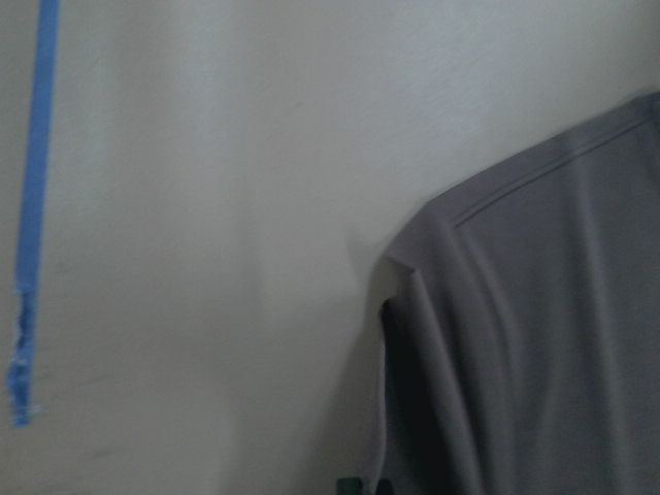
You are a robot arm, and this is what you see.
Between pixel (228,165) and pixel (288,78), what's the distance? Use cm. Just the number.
5.6
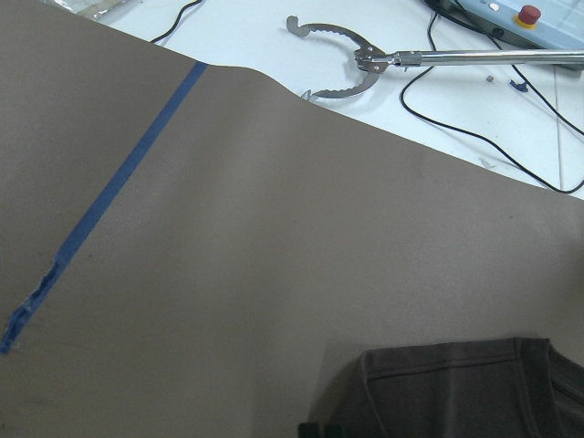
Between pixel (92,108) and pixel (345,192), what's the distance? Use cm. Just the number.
19.9
